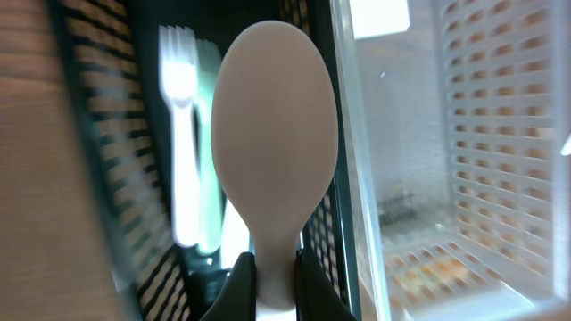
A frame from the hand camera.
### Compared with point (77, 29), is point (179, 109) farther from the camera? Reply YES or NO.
YES

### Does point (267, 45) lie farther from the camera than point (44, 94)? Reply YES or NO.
NO

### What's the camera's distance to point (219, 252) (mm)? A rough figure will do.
233 mm

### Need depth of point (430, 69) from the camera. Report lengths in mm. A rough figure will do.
243 mm

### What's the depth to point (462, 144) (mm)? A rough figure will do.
235 mm

